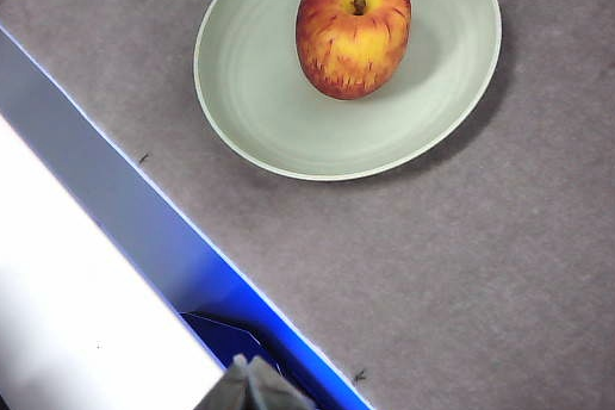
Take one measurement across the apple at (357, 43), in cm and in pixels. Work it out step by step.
Physical size ≈ 6.5 cm
Edges: (297, 43), (407, 43)
Size in the image = 407 − 297 = 110 px
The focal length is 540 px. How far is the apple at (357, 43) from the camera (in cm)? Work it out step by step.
Depth = focal length × physical size ÷ size in the image = 540 × 6.5 ÷ 110 = 31.9 cm
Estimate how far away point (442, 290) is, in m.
0.322
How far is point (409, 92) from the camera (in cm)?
36.0
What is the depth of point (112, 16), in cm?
43.8
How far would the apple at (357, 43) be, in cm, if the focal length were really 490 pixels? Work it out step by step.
Depth = focal length × physical size ÷ size in the image = 490 × 6.5 ÷ 110 = 29.0 cm
